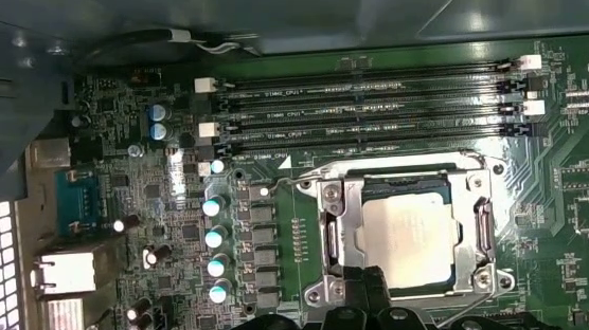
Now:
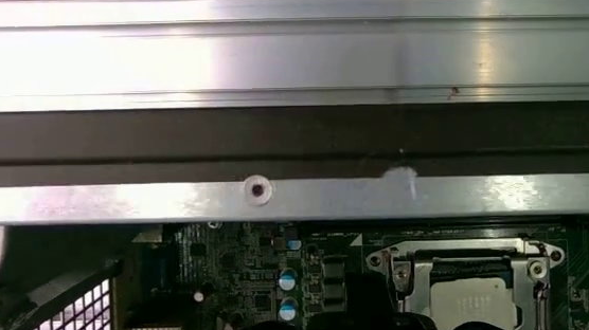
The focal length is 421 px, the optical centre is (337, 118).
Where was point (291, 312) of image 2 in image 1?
[217, 239]
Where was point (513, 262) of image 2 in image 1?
[450, 177]
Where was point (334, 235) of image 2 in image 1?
[261, 158]
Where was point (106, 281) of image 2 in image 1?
[6, 204]
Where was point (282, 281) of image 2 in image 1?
[206, 206]
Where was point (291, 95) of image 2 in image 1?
hidden
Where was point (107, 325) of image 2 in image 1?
[9, 249]
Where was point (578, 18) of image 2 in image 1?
out of view
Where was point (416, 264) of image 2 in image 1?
[346, 183]
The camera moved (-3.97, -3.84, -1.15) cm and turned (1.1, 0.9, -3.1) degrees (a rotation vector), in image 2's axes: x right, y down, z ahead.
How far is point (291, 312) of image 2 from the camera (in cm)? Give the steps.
Match in image 1: (217, 239)
Lens distortion: small
Corrected for the turn = (217, 239) rotated by (-1.1, -0.9, 3.1) degrees = (202, 241)
Disparity in x = 202 − 291 = -89 px
Pixels from centre = 202 − 337 = -135 px
Depth = (focal length × move right − pixels from centre × move ahead) / disparity = (421 × (-3.97) − (-135) × (-1.15)) / (-89) = (-1671.37 − 155.25) / (-89) = -1826.62 / (-89) = 20.5 cm
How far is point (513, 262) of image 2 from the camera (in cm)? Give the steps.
Match in image 1: (450, 177)
Lens distortion: small
Corrected for the turn = (450, 177) rotated by (-1.1, -0.9, 3.1) degrees = (440, 191)
Disparity in x = 440 − 513 = -73 px
Pixels from centre = 440 − 337 = 103 px
Depth = (focal length × move right − pixels from centre × move ahead) / disparity = (421 × (-3.97) − 103 × (-1.15)) / (-73) = (-1671.37 − (-118.45)) / (-73) = -1552.92 / (-73) = 21.3 cm
